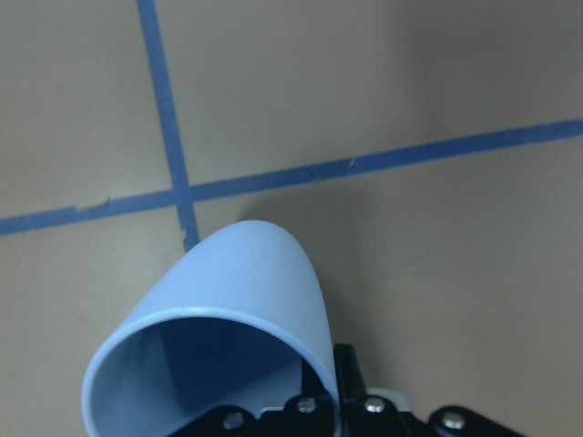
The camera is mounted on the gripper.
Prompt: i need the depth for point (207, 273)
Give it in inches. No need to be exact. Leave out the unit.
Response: 6

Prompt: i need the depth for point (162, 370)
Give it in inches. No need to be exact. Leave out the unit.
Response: 6

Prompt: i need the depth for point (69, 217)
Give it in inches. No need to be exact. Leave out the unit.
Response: 10

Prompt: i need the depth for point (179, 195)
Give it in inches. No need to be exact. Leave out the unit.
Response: 10

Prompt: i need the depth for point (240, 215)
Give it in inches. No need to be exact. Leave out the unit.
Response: 10

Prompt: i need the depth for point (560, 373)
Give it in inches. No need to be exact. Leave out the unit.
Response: 10

